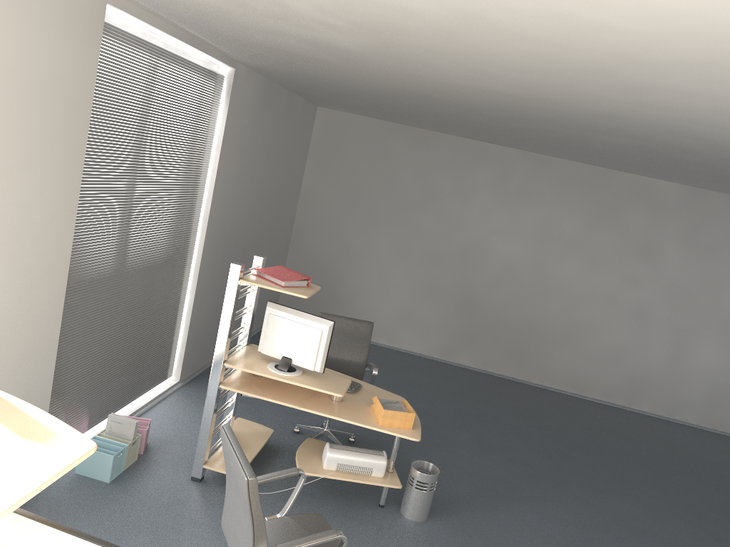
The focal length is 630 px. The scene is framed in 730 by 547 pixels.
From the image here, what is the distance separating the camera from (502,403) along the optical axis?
7.49 metres

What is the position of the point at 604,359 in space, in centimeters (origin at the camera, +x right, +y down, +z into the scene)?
(316, 113, 834)

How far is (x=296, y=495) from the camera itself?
3.27m

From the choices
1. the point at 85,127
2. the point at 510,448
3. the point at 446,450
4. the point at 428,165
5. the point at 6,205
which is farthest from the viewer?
the point at 428,165

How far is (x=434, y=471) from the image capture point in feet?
15.1

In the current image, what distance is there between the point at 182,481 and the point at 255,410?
1436 mm

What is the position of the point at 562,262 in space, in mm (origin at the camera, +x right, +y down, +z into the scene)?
(2582, -144, 8252)

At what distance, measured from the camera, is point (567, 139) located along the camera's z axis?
5.78 meters

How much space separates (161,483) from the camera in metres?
4.27

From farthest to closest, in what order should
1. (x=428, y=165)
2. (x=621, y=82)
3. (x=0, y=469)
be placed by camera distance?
(x=428, y=165) > (x=621, y=82) > (x=0, y=469)

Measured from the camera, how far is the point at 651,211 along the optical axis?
8.01 meters

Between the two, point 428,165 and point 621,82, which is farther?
point 428,165

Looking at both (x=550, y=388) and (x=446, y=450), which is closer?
(x=446, y=450)

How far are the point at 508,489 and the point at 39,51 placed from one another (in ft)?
15.1

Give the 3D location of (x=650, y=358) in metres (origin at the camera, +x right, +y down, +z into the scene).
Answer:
(3.73, 1.11, 8.25)

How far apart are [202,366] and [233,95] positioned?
2720 millimetres

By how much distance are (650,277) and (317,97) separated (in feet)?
15.7

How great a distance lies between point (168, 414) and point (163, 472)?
0.94 m

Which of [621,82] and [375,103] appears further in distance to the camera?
[375,103]

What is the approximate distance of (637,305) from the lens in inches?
322

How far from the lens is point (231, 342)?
722 centimetres

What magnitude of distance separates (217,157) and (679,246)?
5.85 meters

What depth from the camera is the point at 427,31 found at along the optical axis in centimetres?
275
